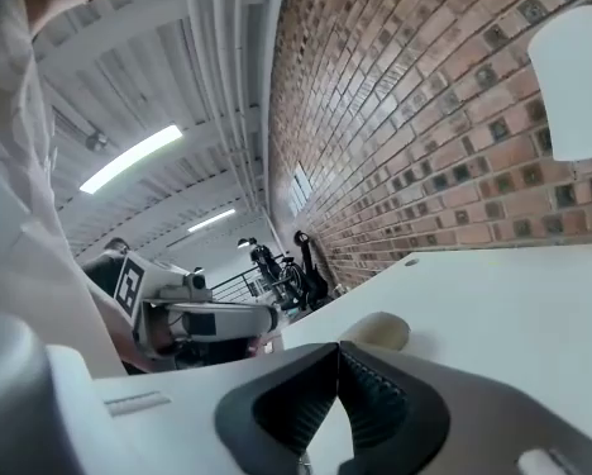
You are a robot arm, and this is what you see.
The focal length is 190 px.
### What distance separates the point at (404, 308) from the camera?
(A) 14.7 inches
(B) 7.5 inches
A

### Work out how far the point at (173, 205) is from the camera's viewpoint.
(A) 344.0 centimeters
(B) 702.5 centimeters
A

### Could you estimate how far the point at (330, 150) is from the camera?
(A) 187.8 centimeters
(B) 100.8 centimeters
B

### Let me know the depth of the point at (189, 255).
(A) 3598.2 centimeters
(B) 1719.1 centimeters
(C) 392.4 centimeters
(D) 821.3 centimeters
C

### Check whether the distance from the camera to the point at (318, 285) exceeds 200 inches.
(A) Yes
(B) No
B

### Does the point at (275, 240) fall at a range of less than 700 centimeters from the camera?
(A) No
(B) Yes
B

